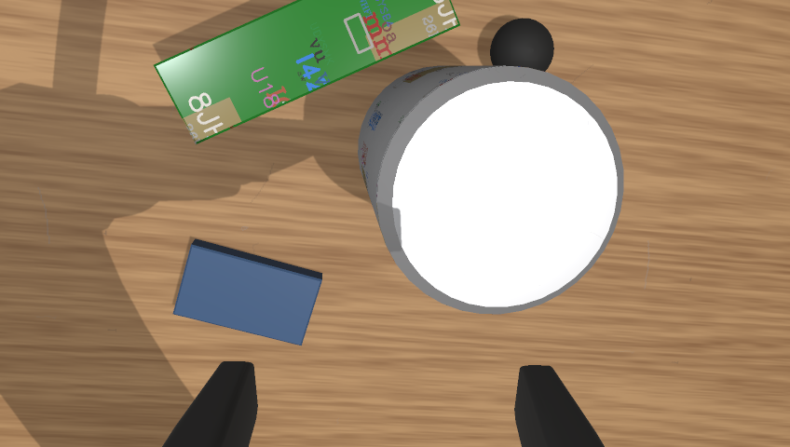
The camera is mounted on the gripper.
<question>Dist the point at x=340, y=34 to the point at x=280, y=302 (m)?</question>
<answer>0.13</answer>
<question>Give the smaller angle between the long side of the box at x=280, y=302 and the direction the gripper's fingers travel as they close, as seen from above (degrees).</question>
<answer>17</answer>
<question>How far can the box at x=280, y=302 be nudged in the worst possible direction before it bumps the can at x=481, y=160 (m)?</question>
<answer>0.04</answer>
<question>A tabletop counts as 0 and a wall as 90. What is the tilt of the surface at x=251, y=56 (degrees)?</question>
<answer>0</answer>
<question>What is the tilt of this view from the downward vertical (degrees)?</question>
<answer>16</answer>
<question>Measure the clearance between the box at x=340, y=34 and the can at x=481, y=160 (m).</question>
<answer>0.01</answer>
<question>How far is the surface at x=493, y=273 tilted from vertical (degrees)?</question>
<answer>90</answer>
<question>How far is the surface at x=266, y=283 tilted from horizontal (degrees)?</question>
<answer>0</answer>
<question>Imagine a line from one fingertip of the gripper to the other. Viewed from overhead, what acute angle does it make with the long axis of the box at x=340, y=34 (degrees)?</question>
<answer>24</answer>
